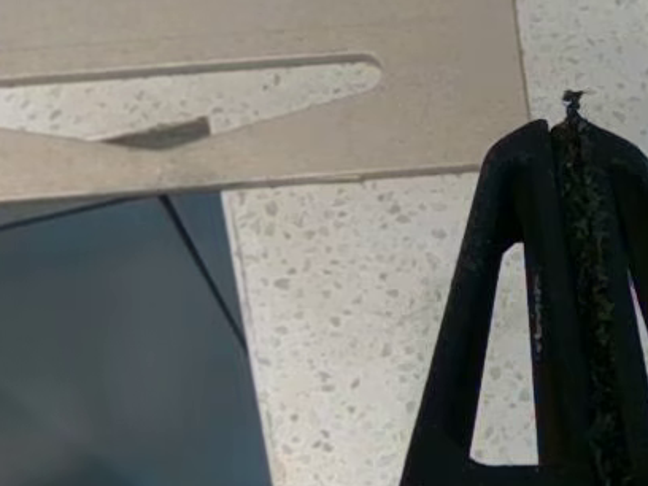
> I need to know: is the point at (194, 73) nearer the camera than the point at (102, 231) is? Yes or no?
yes
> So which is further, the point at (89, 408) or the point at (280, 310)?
the point at (89, 408)
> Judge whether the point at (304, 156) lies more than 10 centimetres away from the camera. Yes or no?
yes
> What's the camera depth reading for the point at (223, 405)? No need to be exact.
68 centimetres
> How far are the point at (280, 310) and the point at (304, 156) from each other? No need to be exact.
6 centimetres
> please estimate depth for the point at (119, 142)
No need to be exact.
37 centimetres
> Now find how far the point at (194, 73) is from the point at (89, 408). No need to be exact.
32 centimetres
